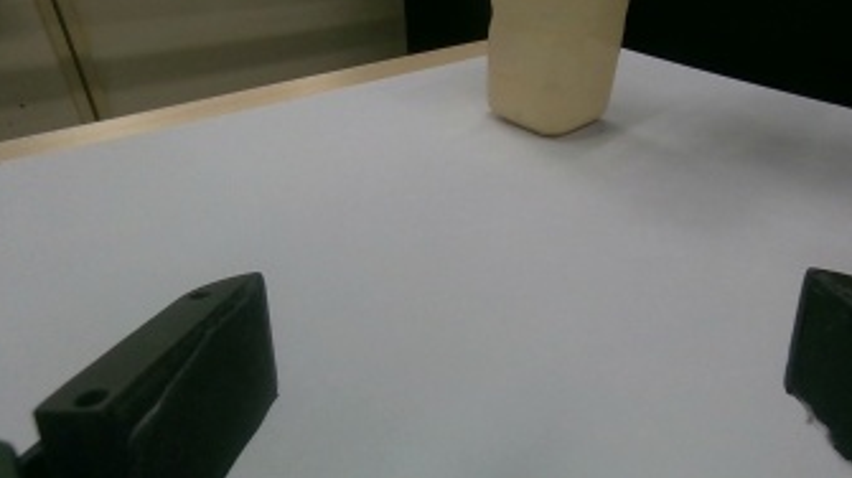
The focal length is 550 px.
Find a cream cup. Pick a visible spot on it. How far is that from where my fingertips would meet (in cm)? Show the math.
Where the fingertips would meet: pixel (523, 293), depth ≈ 11.4 cm
Cream cup: pixel (555, 49), depth ≈ 38.6 cm
Forward = object depth - fingertip depth = 38.6 - 11.4 = 27.2 cm
Right of the fingertips ≈ 4.6 cm
Down from the fingertips ≈ -15.3 cm
Straight-line distance = √(forward² + right² + down²) = √(27.2² + 4.6² + (-15.3)²) = 31.5 cm
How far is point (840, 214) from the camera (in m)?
0.356
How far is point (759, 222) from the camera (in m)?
0.343
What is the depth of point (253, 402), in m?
0.082
